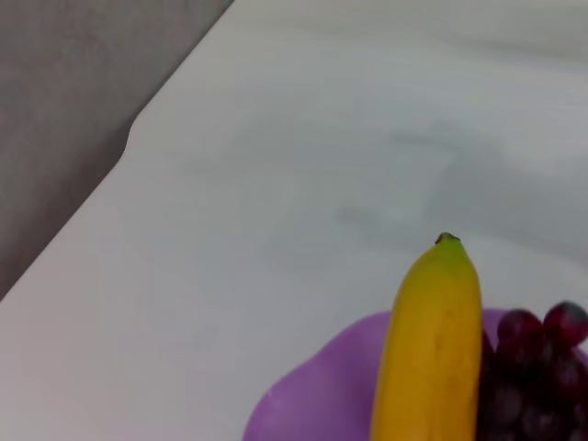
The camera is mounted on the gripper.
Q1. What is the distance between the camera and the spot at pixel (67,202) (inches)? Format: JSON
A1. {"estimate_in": 21.0}

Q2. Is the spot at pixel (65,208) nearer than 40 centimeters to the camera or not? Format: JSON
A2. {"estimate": false}

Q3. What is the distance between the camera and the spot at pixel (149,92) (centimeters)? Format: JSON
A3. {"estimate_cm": 56.4}

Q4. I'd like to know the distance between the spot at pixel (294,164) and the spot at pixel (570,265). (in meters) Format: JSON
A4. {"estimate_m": 0.210}

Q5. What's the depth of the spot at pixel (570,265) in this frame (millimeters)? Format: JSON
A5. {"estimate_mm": 317}

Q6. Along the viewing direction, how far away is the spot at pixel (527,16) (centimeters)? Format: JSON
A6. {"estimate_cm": 44.1}

